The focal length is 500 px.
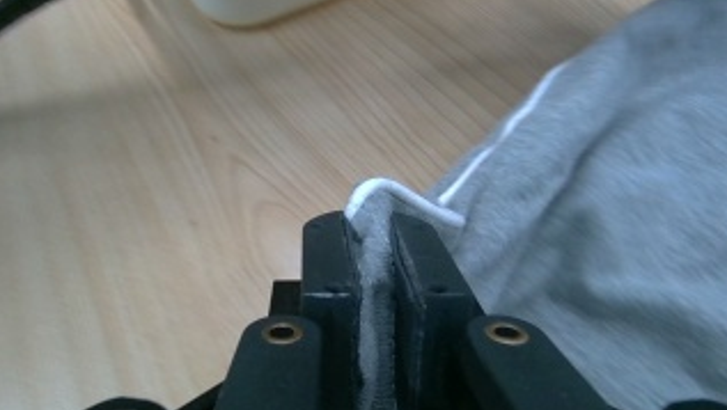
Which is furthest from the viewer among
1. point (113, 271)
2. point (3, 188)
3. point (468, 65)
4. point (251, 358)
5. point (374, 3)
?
point (374, 3)

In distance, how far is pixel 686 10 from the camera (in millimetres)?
216

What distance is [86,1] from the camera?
12.13 inches

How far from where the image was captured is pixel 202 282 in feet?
0.597

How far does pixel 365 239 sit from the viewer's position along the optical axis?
119 millimetres

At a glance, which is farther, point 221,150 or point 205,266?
point 221,150

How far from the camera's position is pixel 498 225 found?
0.169 m

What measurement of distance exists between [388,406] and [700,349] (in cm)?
10.3

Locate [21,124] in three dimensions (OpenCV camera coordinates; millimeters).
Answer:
(-173, -41, 238)

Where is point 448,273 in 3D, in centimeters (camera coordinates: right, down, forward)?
(1.4, 1.2, 8.5)

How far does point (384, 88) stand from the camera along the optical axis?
0.809 feet

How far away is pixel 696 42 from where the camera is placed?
0.213 metres

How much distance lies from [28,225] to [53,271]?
1.18 inches

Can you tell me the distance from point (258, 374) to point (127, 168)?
0.612 ft

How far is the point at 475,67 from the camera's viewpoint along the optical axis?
25.4 centimetres

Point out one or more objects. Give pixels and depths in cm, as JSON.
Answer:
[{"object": "grey fabric", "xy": [615, 246], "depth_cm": 16.9}]

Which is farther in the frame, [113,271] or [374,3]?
[374,3]

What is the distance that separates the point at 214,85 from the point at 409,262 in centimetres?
19.7
